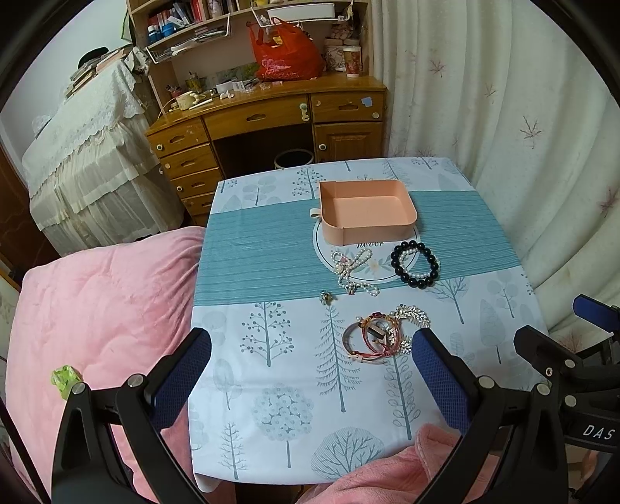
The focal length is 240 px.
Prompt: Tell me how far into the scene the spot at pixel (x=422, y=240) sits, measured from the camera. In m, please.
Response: About 0.418 m.

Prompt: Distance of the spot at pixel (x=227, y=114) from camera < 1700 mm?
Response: Yep

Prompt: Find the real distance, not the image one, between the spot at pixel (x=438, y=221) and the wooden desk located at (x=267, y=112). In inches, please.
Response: Straight line: 34.1 in.

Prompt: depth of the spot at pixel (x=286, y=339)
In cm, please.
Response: Estimated at 34.7 cm.

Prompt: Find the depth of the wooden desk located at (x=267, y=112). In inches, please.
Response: Its depth is about 35.3 in.

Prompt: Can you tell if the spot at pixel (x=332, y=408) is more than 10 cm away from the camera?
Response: Yep

